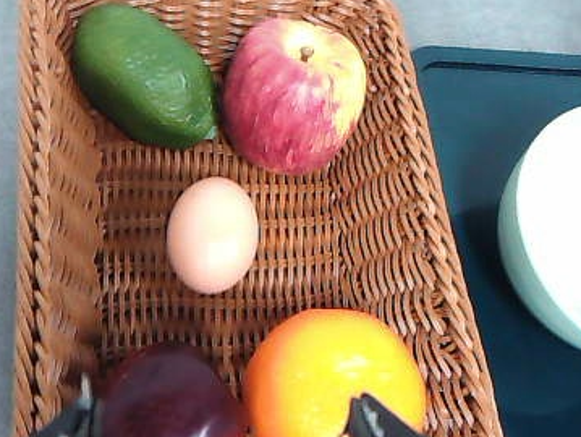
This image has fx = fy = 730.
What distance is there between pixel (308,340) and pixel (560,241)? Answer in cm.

19.7

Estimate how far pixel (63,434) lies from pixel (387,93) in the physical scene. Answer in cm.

31.7

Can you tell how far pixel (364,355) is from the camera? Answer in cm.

30.7

